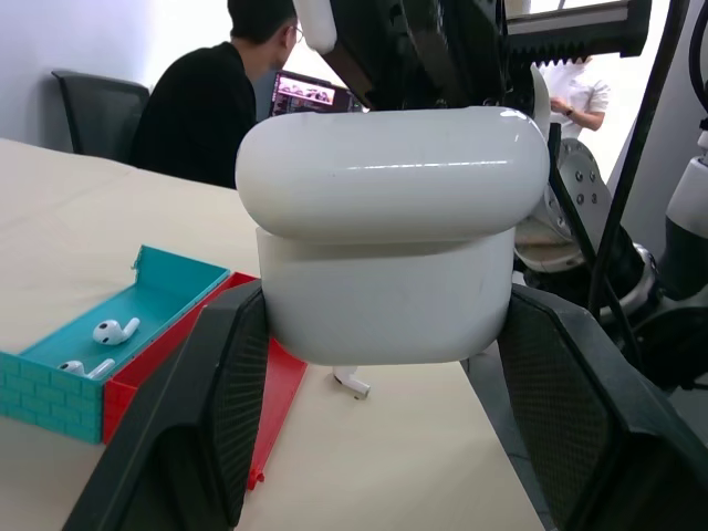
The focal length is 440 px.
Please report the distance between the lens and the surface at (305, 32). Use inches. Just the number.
4.0
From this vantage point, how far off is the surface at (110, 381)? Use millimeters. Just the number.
193
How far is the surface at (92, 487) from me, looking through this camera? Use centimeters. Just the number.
5.5
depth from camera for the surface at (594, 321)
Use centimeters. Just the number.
7.4
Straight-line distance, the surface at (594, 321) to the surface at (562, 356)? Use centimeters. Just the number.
1.0
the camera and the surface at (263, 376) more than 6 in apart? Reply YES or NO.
NO
